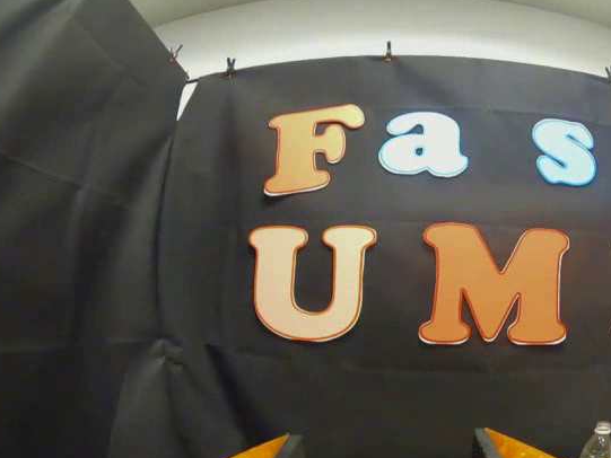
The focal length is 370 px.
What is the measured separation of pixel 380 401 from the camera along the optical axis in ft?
2.452

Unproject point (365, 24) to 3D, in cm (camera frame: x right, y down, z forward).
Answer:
(18.4, -95.3, 123.5)

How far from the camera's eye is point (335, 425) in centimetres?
76.3

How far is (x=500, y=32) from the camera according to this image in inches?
42.98

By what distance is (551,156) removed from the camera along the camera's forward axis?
76.6cm

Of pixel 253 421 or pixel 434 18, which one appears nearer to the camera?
pixel 253 421

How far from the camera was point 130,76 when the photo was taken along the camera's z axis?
880 millimetres

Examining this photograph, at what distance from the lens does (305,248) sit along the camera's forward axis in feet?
2.951

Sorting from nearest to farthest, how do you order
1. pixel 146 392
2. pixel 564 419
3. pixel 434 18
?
pixel 564 419 < pixel 146 392 < pixel 434 18

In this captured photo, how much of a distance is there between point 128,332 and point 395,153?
0.857 meters

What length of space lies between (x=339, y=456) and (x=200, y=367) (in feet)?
1.482

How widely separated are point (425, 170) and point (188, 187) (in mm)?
655

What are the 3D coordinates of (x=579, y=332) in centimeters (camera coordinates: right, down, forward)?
(62.8, 25.7, 62.5)

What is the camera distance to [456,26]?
1.140 m

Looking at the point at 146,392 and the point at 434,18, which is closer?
the point at 146,392

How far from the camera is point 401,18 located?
3.960ft

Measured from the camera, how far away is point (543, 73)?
0.842 metres

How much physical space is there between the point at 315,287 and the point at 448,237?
34.7 centimetres

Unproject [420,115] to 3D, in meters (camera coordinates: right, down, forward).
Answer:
(0.298, -0.363, 0.915)

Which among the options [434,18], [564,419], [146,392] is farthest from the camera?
[434,18]

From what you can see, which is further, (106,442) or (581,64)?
(581,64)

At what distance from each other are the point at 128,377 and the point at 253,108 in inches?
36.49

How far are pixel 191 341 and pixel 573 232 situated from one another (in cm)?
103.0
